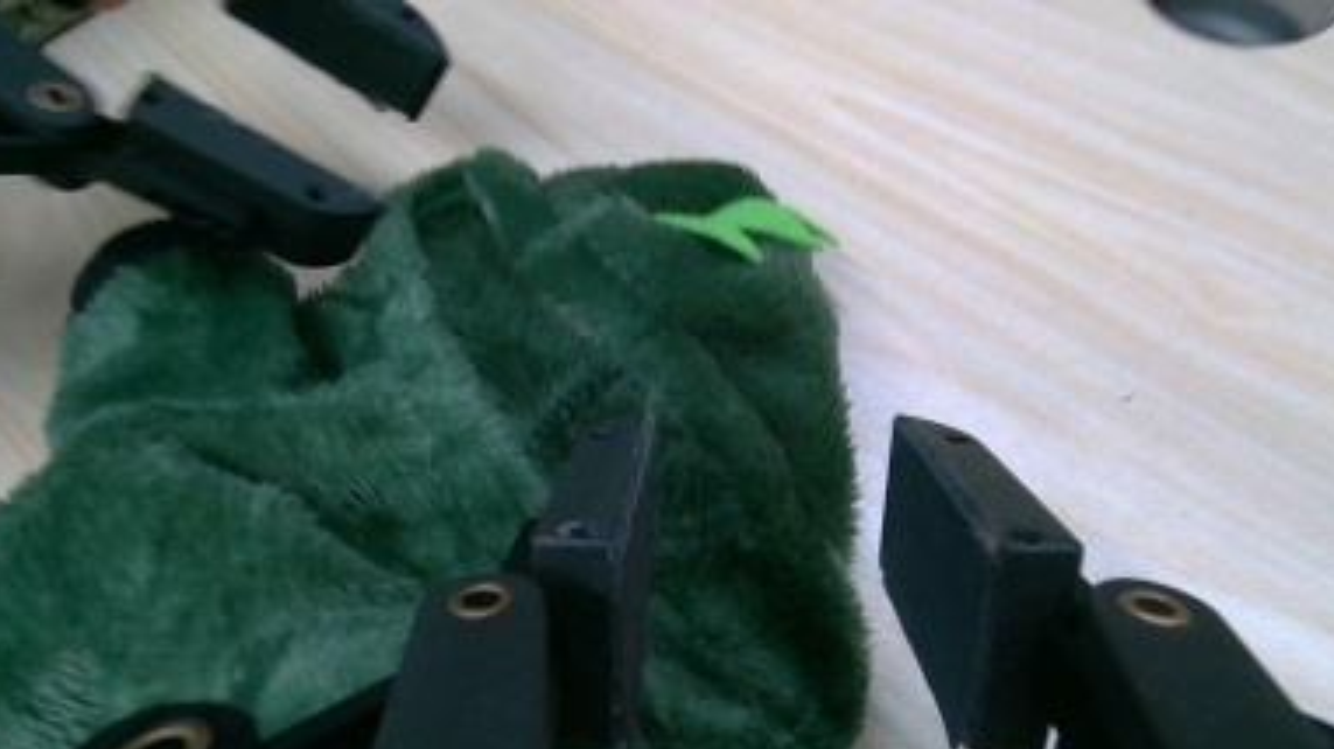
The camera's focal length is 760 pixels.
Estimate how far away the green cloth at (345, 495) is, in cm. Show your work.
Real size ≈ 12.9 cm
Edges: (15, 495), (852, 495)
Size in the image = 852 - 15 = 837 px
Distance = focal length × real size / size in the image = 760 × 12.9 / 837 = 11.7 cm
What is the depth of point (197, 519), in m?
0.118
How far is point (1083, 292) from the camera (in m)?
0.164
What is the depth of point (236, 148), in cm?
13.2
